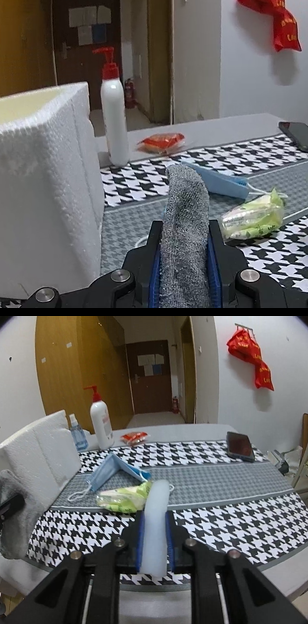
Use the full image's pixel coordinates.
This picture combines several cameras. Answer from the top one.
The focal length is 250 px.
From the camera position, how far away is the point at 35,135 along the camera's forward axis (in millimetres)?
131

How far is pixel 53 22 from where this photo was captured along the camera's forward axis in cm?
316.1

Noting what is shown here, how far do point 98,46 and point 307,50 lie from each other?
296.0cm

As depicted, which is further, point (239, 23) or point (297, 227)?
point (239, 23)

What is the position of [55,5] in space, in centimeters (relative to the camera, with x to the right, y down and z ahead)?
(-153.7, -220.5, 305.7)

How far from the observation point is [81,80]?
11.961 ft

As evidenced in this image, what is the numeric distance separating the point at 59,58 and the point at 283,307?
3961 millimetres

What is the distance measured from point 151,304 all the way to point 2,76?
1529 mm

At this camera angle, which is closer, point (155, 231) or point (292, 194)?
point (155, 231)

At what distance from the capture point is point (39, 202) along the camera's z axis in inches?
5.80

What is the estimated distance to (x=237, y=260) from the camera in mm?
88

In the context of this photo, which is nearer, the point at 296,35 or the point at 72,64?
the point at 296,35

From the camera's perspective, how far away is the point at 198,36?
1.560m

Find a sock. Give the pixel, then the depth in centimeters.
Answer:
(189, 270), 9.2 centimeters

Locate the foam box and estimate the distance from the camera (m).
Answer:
(11,189), 0.141 m

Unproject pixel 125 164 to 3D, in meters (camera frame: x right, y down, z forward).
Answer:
(-0.049, 0.019, 0.433)

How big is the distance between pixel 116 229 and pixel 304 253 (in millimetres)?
216

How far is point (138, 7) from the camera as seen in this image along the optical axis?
290.6 cm

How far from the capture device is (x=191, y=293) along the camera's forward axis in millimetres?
86
